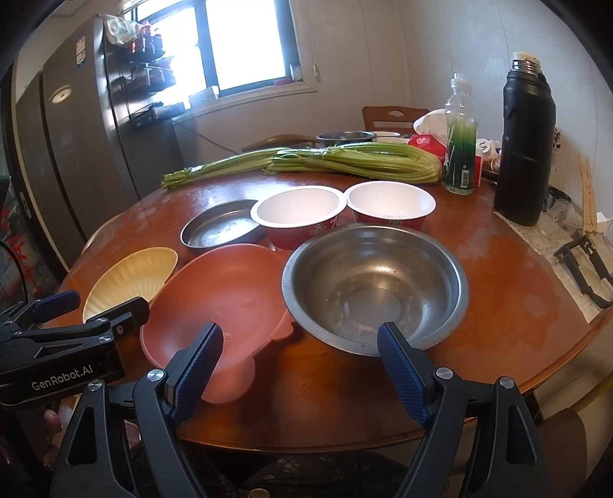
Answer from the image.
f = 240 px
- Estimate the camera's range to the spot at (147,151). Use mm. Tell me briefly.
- Around 923 millimetres.
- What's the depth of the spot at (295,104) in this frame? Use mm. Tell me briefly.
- Somewhere near 1196 millimetres.
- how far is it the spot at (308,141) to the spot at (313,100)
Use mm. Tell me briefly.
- About 282 millimetres apart.
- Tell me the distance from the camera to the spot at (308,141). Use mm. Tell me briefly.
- I'd estimate 1256 millimetres.
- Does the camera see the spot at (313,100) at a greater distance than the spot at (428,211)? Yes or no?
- yes
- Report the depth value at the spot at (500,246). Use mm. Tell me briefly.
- I'd say 235 millimetres.
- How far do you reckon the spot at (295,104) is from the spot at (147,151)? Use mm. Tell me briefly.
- Roughly 890 millimetres in a straight line.
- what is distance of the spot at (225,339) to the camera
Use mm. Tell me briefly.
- 187 millimetres from the camera.
